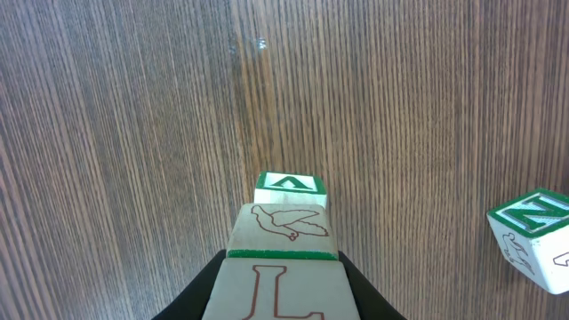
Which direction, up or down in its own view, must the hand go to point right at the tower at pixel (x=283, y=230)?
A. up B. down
A. up
